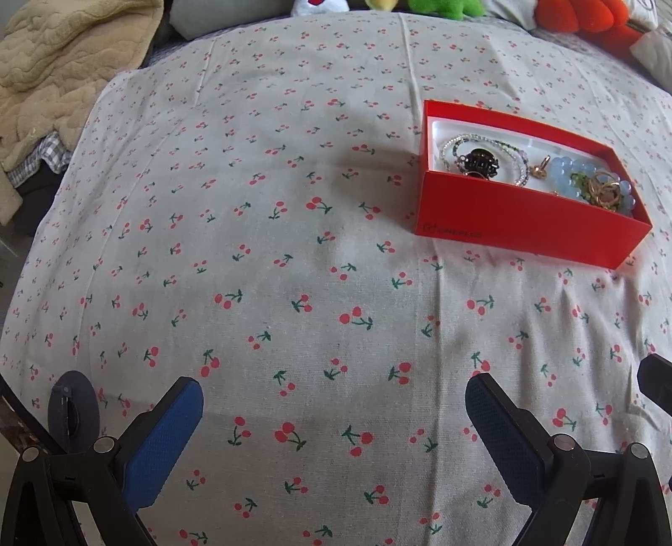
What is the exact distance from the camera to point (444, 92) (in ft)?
0.93

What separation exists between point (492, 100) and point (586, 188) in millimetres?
167

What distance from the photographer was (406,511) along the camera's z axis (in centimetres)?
11.7

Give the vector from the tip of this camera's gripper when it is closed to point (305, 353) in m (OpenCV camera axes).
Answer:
(-0.017, 0.005, 0.040)

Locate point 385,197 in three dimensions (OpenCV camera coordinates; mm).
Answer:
(36, -62, 220)

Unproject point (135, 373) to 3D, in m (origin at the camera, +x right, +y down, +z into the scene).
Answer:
(-0.139, 0.063, 0.173)

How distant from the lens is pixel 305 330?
6.94 inches

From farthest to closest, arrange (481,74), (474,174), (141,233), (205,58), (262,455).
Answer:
1. (205,58)
2. (481,74)
3. (141,233)
4. (474,174)
5. (262,455)

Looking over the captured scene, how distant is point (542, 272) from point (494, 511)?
0.15 meters

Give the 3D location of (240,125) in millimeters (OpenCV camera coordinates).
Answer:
(-104, -169, 292)

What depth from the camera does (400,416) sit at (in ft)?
0.48

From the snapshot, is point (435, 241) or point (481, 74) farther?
point (481, 74)

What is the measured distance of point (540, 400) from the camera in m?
0.14

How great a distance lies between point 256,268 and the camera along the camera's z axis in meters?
0.20

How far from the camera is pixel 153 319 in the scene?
191 millimetres

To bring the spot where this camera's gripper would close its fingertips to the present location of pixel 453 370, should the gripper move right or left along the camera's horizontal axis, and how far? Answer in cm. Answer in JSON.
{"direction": "right", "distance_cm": 6.5}

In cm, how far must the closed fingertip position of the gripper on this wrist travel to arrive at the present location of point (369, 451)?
5.4

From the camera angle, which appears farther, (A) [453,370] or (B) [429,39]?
(B) [429,39]

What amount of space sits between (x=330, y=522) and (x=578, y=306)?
0.20 meters

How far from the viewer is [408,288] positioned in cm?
18.2

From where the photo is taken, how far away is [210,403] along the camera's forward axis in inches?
6.30

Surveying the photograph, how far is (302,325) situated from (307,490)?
9.4 cm

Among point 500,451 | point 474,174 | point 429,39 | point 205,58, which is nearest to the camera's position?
point 500,451

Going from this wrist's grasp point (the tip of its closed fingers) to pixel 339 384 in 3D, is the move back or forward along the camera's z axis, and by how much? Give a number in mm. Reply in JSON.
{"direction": "forward", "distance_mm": 30}

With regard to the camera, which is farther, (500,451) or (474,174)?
(474,174)

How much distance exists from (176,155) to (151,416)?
0.990 feet

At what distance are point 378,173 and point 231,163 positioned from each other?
13.4 centimetres
